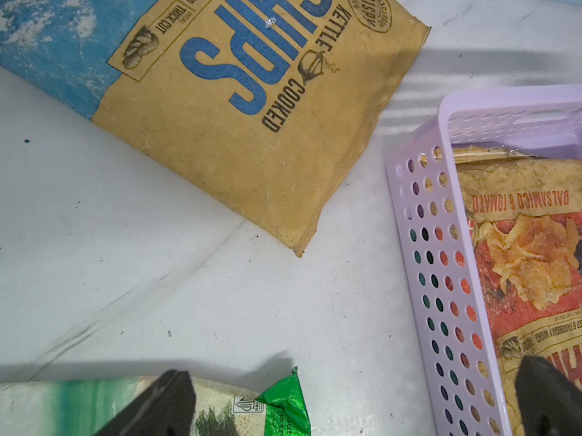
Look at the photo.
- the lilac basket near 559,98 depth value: 19 centimetres
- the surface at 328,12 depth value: 22 centimetres
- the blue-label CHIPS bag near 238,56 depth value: 20 centimetres
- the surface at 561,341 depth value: 24 centimetres
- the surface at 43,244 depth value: 19 centimetres
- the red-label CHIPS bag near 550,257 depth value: 25 centimetres
